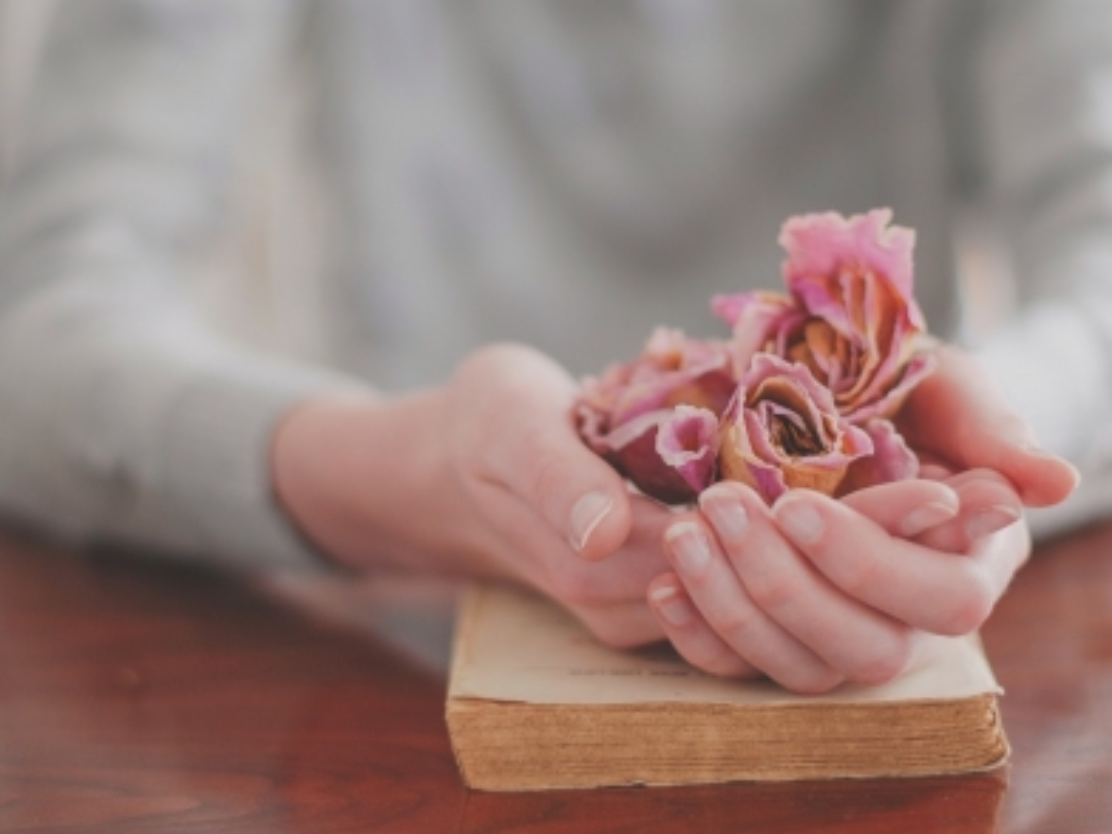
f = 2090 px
- How far into the scene is the old book, counting from the camera? (in inches) No need to be exact. Return JSON.
- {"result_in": 19}
